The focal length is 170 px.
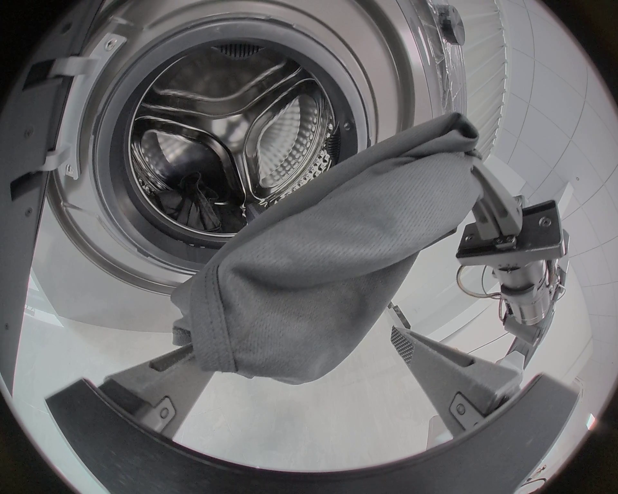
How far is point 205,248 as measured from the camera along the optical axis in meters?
0.27

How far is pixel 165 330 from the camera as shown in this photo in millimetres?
306

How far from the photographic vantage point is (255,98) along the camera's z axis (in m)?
0.28

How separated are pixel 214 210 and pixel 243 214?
0.330ft

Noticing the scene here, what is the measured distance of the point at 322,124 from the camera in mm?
403

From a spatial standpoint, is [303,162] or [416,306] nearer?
[303,162]

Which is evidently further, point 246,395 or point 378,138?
point 246,395

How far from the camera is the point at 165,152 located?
0.29 metres

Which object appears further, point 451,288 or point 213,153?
point 451,288

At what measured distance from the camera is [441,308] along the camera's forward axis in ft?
6.09

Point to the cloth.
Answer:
(310, 271)

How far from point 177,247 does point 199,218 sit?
0.412 feet

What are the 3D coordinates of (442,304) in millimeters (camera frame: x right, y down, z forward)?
(1882, 823, 1896)

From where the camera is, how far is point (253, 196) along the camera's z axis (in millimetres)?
507

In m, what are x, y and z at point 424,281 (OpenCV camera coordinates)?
(1.615, 0.484, 2.018)

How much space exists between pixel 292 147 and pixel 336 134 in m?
0.29

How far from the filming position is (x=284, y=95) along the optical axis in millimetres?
309

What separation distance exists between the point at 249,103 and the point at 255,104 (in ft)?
0.05
